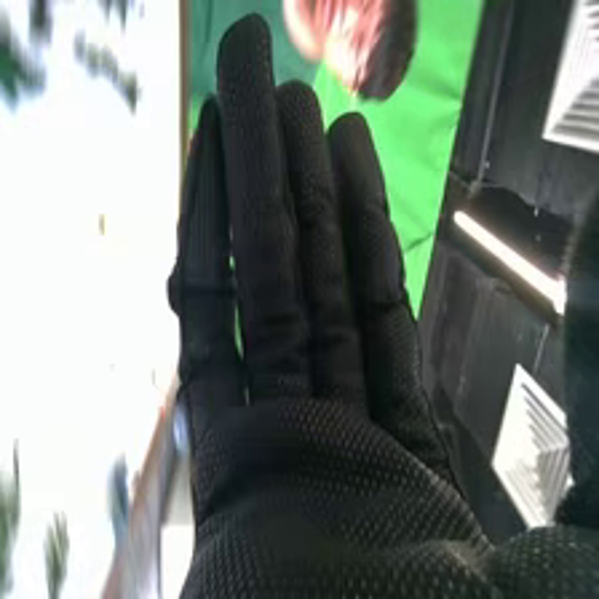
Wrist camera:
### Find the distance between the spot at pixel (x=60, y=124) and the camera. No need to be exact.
18 cm

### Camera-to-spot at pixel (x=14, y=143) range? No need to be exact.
15 cm

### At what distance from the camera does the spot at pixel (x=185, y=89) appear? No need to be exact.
43 cm

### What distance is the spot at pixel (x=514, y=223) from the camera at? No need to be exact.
217 cm

